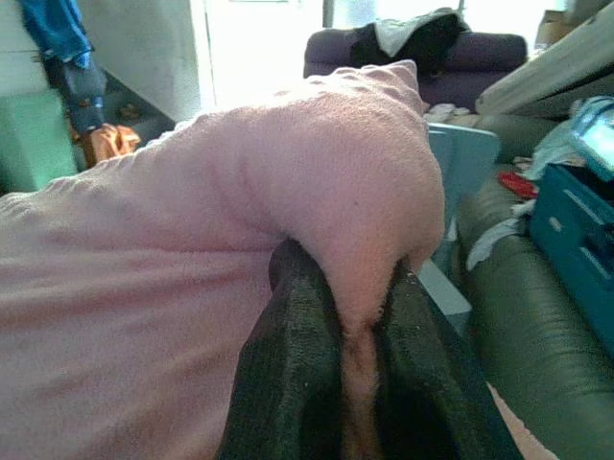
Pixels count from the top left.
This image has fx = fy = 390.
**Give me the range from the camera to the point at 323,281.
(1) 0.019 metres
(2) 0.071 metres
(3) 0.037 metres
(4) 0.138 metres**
2

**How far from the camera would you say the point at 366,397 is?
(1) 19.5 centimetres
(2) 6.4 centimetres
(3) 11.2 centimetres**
2

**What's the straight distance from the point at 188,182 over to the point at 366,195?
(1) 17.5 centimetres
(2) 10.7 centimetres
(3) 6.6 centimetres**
3

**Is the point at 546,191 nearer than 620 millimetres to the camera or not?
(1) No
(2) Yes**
1

